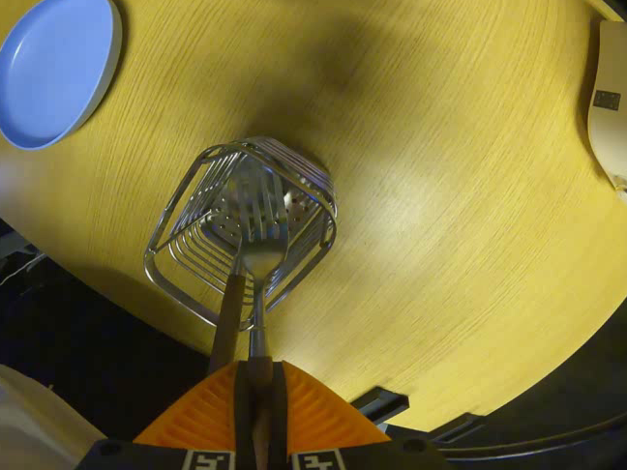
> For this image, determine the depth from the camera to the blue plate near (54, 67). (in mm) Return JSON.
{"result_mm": 187}
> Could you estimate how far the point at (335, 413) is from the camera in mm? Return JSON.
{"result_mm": 93}
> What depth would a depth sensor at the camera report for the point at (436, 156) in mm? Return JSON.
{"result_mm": 208}
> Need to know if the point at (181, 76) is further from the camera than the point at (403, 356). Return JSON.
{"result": false}
